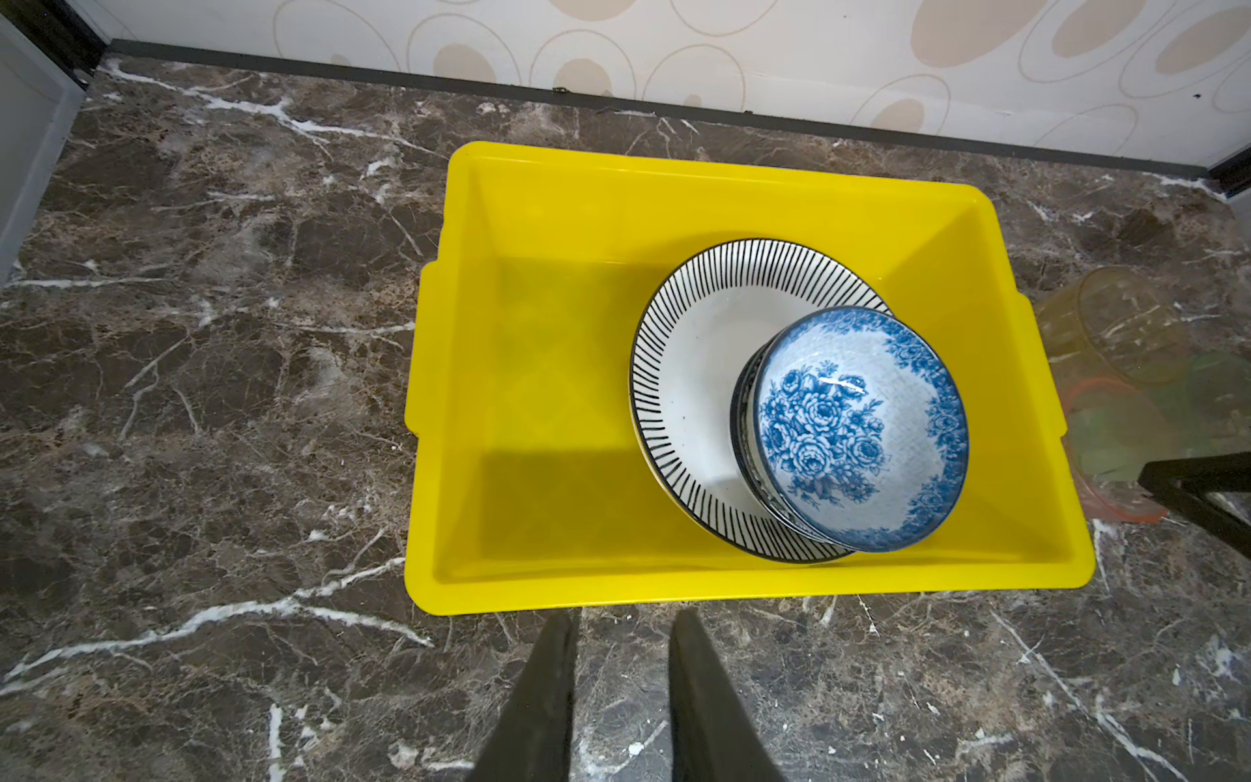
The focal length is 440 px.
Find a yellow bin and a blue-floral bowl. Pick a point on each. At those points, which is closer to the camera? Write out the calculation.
Yellow bin: pixel (549, 522), depth ≈ 29.8 cm
Blue-floral bowl: pixel (849, 427), depth ≈ 26.6 cm
Depths: 26.6 < 29.8
Answer: blue-floral bowl
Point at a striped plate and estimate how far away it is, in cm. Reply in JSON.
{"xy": [749, 286], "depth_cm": 32.0}
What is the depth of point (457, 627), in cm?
28.0
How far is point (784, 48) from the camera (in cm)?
40.6
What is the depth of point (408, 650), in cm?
27.3
